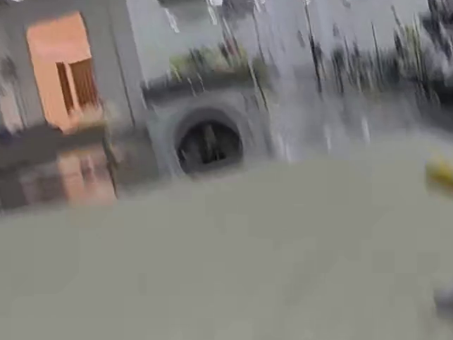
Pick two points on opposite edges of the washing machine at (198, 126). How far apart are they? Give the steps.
Physical size ≈ 62.6 cm
Edges: (149, 132), (268, 119)
Size in pixels = sqrt((268 - 149)^2 + (132 - 119)^2) = 120 px
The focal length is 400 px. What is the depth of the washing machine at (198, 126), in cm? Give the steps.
Distance = focal length * physical size / size in pixels = 400 * 62.6 / 120 = 208.7 cm
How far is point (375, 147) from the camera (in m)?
1.046
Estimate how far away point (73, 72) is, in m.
6.698
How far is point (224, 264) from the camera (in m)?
0.594
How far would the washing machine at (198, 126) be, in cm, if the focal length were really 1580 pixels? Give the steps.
Distance = focal length * physical size / size in pixels = 1580 * 62.6 / 120 = 824.2 cm
